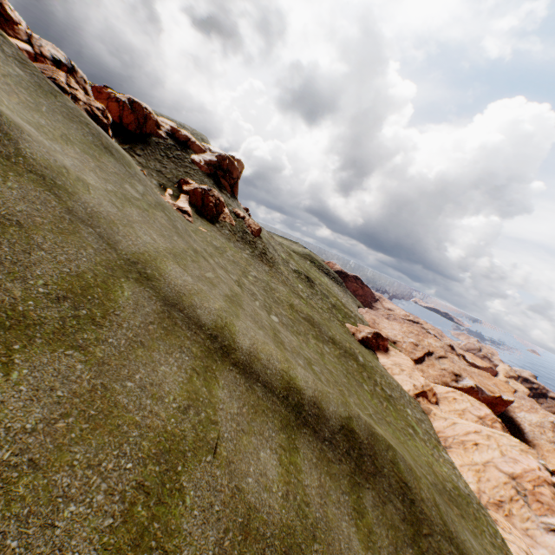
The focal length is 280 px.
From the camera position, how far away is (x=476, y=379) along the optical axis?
63.9m

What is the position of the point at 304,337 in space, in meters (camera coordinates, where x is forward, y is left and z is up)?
(25.23, -2.48, -5.48)

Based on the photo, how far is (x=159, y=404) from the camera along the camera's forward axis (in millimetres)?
5520

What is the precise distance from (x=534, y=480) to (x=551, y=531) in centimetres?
348

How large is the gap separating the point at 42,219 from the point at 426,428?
3600 cm

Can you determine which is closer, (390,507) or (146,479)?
(146,479)

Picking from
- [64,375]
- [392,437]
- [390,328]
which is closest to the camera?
[64,375]

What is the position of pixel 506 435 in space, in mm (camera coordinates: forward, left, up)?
(29047, -23918, -16566)

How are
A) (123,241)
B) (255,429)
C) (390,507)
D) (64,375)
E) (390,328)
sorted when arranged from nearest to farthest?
(64,375), (255,429), (123,241), (390,507), (390,328)

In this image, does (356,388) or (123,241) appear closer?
(123,241)

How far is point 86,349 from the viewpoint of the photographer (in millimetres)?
5117

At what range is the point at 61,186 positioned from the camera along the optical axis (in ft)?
25.1

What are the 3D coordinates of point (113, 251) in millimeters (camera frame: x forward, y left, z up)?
(7691, 4555, 733)

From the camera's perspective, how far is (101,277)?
6.46 m

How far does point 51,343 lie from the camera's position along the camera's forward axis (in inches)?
184

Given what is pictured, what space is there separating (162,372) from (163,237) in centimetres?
789

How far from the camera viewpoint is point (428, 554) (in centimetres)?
969

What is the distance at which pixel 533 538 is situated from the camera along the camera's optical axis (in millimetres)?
21016

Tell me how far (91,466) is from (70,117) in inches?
630

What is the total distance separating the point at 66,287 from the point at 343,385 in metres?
20.1

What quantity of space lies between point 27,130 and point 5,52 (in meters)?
8.78

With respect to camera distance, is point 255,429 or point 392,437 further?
point 392,437

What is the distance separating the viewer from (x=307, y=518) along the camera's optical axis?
6.64m
